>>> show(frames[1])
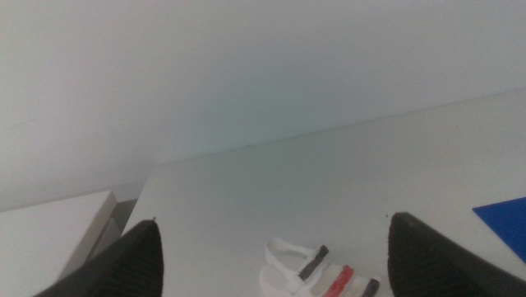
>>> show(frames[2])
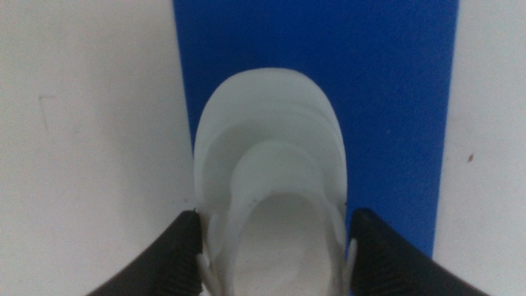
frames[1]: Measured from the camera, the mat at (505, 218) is 365 mm away.
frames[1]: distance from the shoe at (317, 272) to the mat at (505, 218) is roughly 196 mm
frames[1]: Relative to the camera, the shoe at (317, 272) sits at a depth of 336 mm.
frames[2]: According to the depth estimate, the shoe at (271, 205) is 119 mm from the camera.
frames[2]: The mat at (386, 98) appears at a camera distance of 129 mm.
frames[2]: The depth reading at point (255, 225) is 119 mm.
